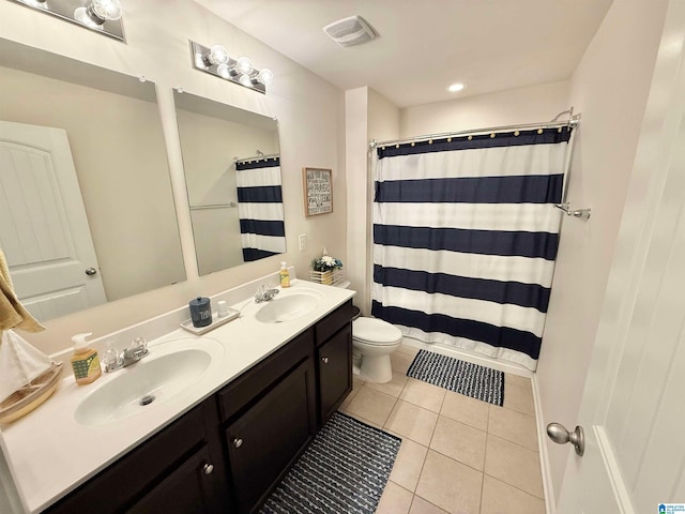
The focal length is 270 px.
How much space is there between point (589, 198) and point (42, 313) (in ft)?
7.53

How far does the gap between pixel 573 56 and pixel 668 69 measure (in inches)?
76.7

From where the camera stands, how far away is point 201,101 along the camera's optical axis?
1.37 metres

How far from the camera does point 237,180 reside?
158cm

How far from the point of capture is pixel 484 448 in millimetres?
1611

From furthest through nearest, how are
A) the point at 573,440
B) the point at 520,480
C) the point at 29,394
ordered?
the point at 520,480
the point at 29,394
the point at 573,440

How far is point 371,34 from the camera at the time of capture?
1.55m

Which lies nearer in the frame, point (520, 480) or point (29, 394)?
point (29, 394)

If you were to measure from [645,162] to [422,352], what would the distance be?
7.62 ft

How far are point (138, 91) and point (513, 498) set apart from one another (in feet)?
8.45

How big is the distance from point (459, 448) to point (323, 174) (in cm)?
210

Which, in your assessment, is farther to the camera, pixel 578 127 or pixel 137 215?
pixel 578 127

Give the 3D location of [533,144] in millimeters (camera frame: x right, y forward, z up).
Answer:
(1334, 1886, 788)

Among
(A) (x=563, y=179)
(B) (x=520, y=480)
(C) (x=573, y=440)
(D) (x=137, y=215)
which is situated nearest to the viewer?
(C) (x=573, y=440)

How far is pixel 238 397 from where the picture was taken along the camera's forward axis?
1048 millimetres

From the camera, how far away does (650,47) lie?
2.70 feet

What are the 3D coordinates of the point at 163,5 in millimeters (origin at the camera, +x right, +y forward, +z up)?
(-787, 1187, 1102)

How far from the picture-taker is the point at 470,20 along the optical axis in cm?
145

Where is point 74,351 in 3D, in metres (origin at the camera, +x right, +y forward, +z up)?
(-0.97, 0.98, -0.34)

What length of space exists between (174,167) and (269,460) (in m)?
1.45

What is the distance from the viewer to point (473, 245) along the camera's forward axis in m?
2.21

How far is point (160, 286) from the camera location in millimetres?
1269

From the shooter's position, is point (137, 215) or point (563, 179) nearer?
point (137, 215)
